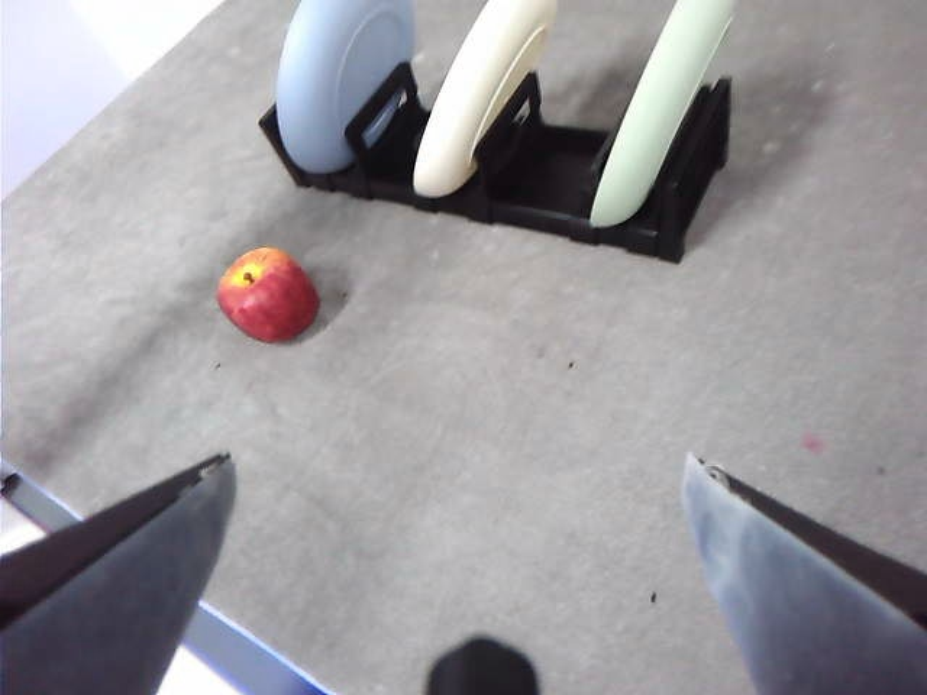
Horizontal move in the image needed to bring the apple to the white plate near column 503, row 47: right.
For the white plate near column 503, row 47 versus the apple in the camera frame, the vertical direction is up.
